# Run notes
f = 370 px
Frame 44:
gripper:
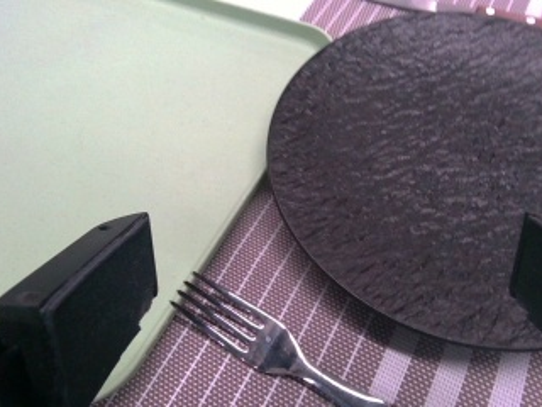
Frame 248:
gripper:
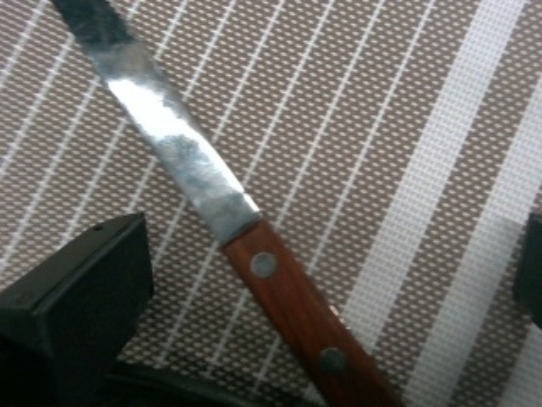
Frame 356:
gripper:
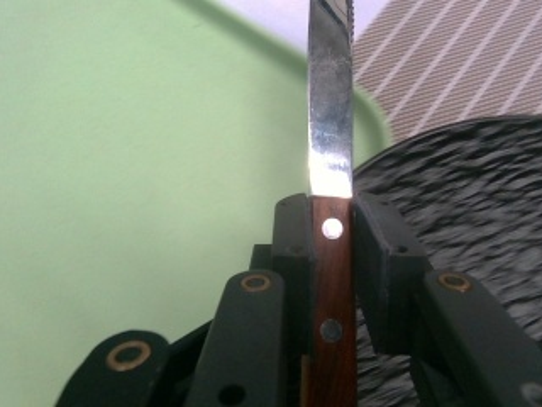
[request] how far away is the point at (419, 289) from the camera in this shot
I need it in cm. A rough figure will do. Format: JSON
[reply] {"value_cm": 7}
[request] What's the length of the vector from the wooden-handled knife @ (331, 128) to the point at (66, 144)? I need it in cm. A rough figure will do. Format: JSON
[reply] {"value_cm": 14}
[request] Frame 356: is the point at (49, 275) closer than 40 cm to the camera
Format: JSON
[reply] {"value": true}
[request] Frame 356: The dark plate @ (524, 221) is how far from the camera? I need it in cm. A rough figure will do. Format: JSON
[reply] {"value_cm": 13}
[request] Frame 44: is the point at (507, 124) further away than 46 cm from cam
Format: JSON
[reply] {"value": false}
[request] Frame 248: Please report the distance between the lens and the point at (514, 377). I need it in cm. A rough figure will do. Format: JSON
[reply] {"value_cm": 9}
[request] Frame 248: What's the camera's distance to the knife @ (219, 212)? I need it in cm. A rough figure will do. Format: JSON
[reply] {"value_cm": 10}
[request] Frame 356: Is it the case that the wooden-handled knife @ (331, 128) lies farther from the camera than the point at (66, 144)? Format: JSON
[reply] {"value": false}
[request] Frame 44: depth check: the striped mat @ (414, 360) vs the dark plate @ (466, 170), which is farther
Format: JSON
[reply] {"value": "dark plate"}
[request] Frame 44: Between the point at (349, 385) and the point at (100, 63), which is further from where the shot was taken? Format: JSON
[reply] {"value": "point at (100, 63)"}
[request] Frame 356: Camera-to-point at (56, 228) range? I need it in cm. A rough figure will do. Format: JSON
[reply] {"value_cm": 17}
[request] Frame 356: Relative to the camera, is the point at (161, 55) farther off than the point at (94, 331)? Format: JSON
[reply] {"value": true}
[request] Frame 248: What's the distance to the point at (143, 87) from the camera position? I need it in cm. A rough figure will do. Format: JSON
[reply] {"value_cm": 10}
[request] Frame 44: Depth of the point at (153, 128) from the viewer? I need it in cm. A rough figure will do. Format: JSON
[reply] {"value_cm": 25}
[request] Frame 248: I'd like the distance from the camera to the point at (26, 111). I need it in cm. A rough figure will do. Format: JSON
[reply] {"value_cm": 11}
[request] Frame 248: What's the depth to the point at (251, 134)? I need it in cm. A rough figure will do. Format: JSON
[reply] {"value_cm": 10}
